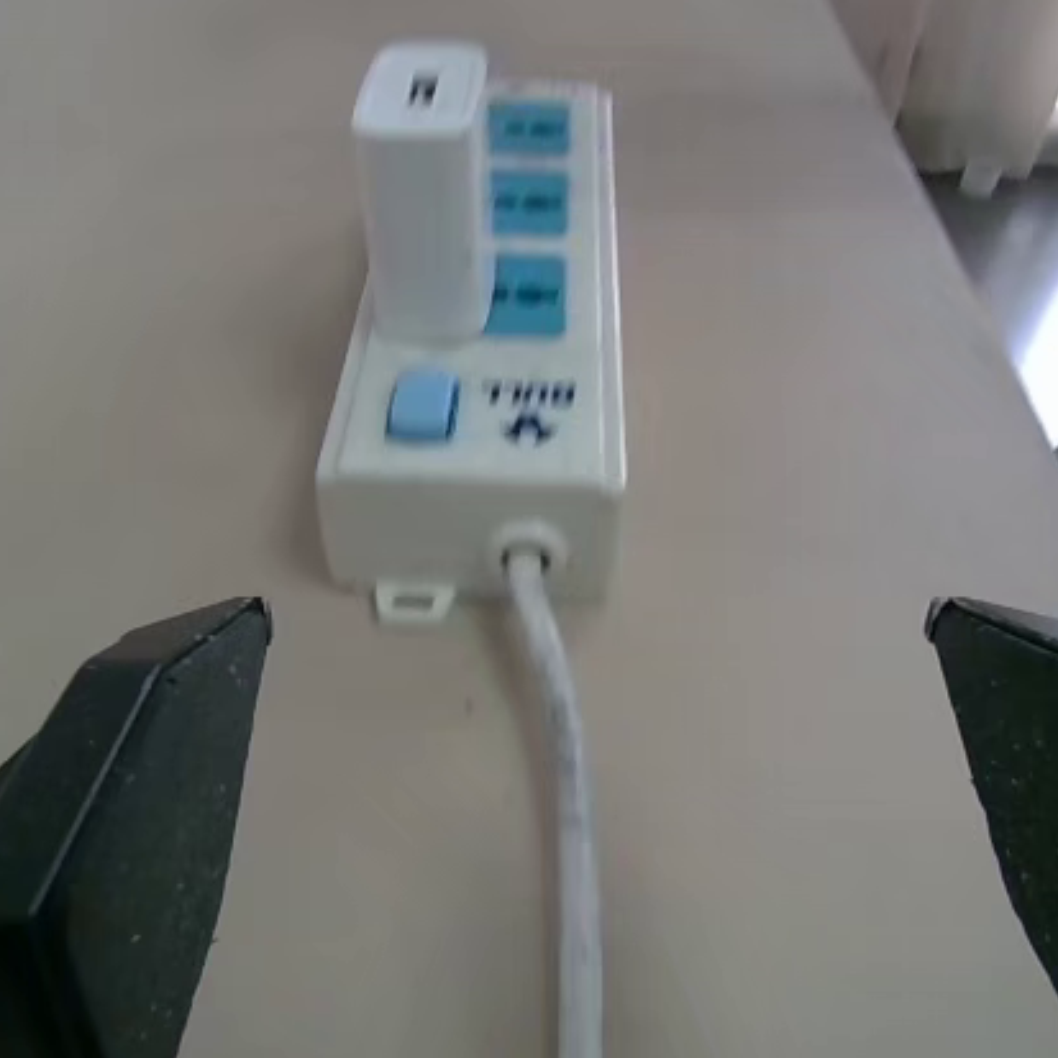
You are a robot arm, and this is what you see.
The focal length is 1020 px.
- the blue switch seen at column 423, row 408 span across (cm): 1.2
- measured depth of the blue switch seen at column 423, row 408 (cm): 18.8
